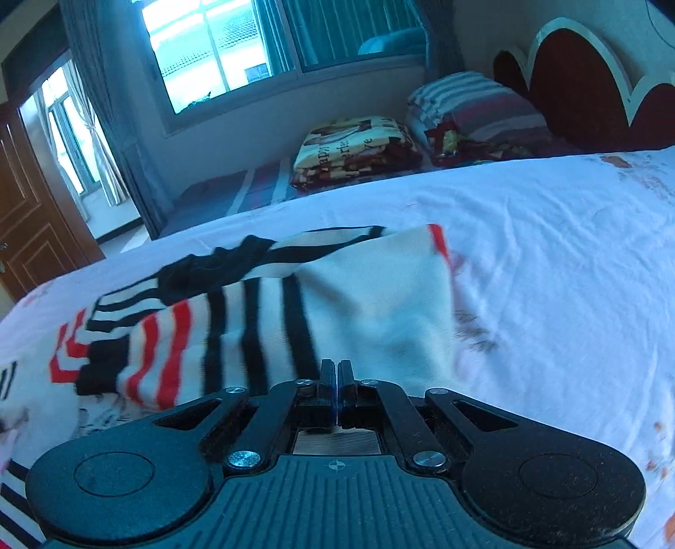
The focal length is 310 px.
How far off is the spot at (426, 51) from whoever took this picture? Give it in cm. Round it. Approximately 135 centimeters.
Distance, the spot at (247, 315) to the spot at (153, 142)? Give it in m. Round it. Around 1.86 meters.
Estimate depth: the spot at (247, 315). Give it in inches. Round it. 10 inches, roughly.
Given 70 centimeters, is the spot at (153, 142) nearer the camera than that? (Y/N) N
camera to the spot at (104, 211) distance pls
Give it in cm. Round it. Estimated at 287 centimeters.
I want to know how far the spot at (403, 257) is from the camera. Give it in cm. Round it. Close to 26 centimeters.
